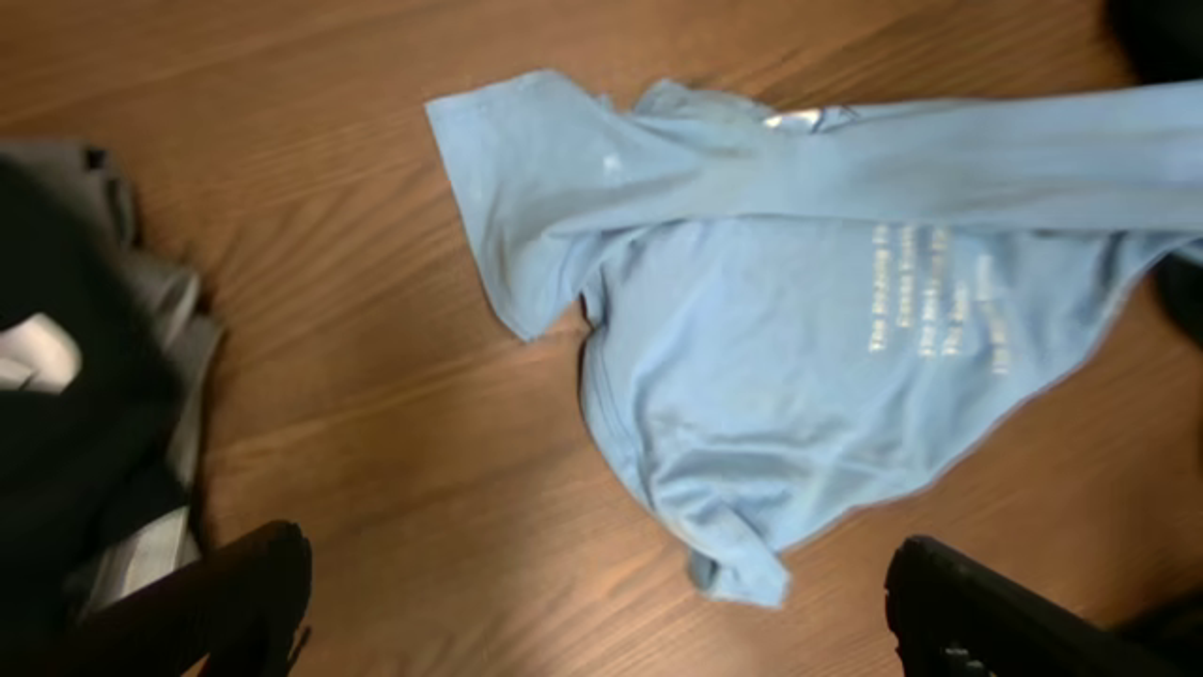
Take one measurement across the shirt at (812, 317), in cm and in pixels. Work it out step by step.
Actual size ≈ 28.9 cm
Edge pixels: (809, 537), (815, 110)
Apparent size = √((815 - 809)² + (537 - 110)²) = 427 px
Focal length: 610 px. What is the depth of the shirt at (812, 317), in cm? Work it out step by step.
Distance = focal length × actual size / apparent size = 610 × 28.9 / 427 = 41.3 cm
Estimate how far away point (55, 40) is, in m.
0.339
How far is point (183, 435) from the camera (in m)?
0.326
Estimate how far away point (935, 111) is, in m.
0.423
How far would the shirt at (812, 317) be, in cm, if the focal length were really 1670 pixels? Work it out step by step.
Distance = focal length × actual size / apparent size = 1670 × 28.9 / 427 = 113.0 cm
